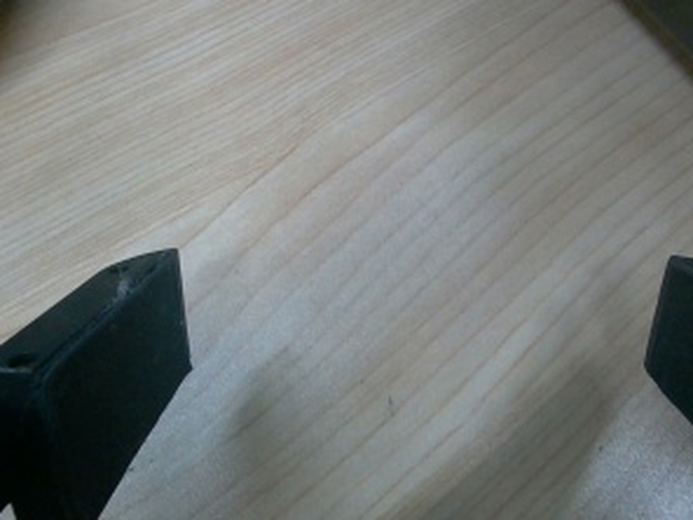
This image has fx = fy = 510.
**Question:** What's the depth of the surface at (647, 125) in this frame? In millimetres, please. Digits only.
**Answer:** 137

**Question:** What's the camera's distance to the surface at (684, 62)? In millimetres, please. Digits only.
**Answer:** 145

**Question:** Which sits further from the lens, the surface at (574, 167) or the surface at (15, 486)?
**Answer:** surface at (574, 167)

